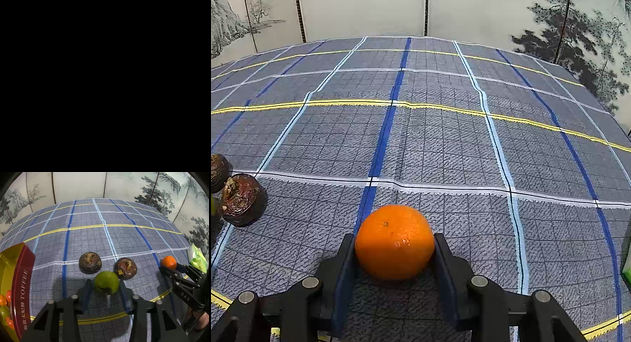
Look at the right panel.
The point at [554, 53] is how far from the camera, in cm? 61.2
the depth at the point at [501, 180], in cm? 16.7
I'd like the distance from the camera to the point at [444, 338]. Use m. 0.089
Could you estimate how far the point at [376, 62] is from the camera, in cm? 31.9
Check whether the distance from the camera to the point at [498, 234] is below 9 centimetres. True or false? False
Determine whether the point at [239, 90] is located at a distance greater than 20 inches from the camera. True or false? False
